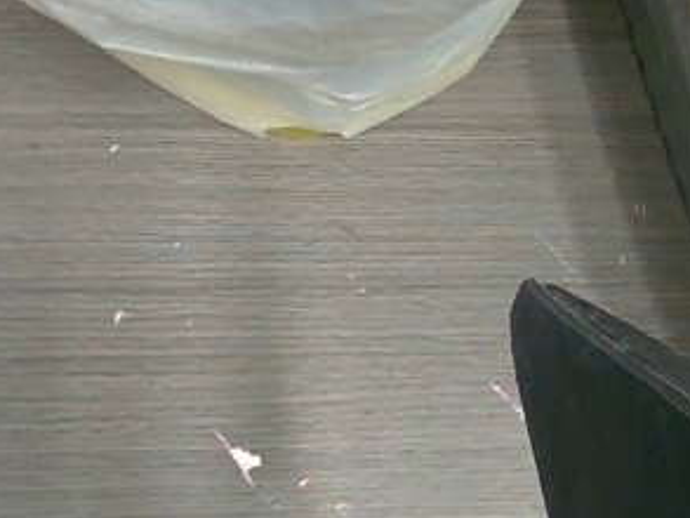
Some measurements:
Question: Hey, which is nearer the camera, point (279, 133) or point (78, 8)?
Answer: point (78, 8)

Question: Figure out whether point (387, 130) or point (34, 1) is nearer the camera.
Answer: point (34, 1)

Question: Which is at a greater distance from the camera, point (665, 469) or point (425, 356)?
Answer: point (425, 356)

